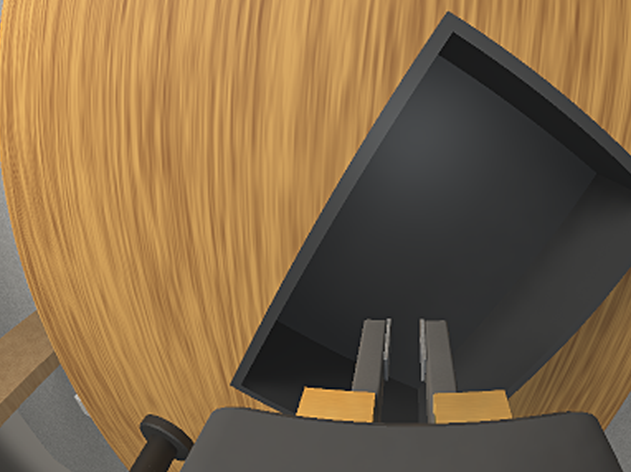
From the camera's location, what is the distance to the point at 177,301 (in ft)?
1.083

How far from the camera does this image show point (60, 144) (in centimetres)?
30.4

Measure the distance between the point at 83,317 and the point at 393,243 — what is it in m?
0.415

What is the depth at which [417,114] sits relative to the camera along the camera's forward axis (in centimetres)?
21.0

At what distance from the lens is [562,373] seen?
0.265m

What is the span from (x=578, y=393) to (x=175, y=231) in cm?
42.8

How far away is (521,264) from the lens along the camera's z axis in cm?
23.1

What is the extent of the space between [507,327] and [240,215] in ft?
0.714

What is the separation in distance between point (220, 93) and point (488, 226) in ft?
0.717

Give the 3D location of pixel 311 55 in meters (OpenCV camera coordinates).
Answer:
(-0.007, -0.120, 0.215)

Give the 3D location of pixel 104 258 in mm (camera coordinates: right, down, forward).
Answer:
(-231, 29, 340)

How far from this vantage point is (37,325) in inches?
60.16

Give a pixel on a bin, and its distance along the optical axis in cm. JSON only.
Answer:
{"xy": [458, 235], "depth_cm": 23.4}

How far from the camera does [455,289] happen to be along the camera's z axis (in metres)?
0.251

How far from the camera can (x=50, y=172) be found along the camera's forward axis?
12.71 inches
